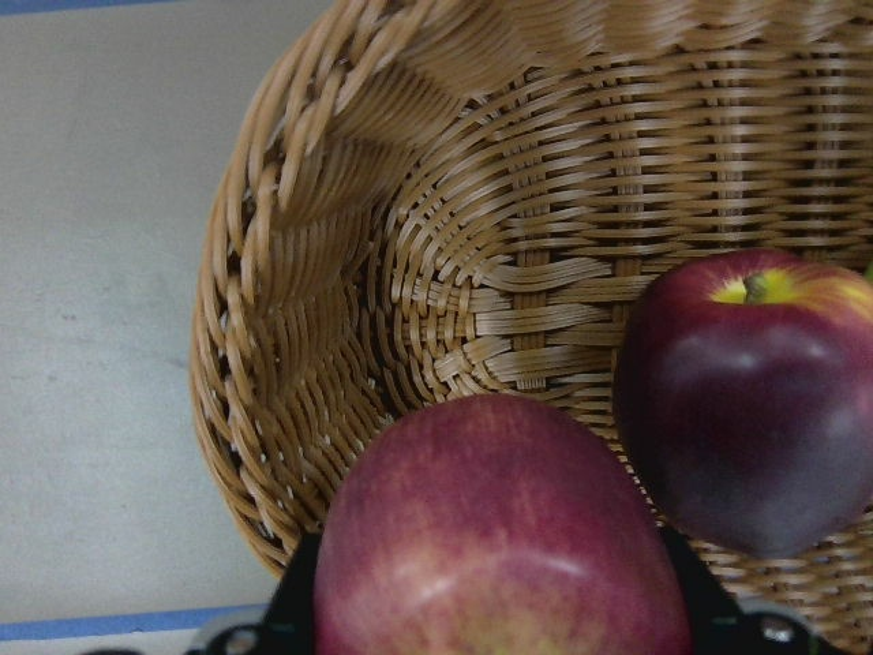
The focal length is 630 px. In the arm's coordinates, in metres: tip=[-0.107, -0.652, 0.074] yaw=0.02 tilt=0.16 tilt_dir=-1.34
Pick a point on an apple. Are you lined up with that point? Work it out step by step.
Apple: pixel (489, 528)
Going straight down, the gripper lands at: (464, 430)
Error right in the picture ≈ -0.002 m
Error up in the picture ≈ 0.028 m (as if seen from straight overhead; perspective puts the point's pixel below the landing spot)
Picture right, in the arm's axes = (cos(yaw), sin(yaw)) = (cos(0.02), sin(0.02)) = (1.000, 0.020)
Picture up, in the arm's axes = (-sin(yaw), cos(yaw)) = (-0.020, 1.000)
Move = error right · picture right + error up · picture up = -0.002 · (1.000, 0.020) + 0.028 · (-0.020, 1.000) = (-0.003, 0.028) m
New position = tip + move = (-0.107, -0.652) + (-0.003, 0.028) = (-0.110, -0.624) m
Length of the move = √((-0.003)² + 0.028²) = 0.028 m
Lined up (within 0.02 m)? 0.028 ≥ 0.02, so no
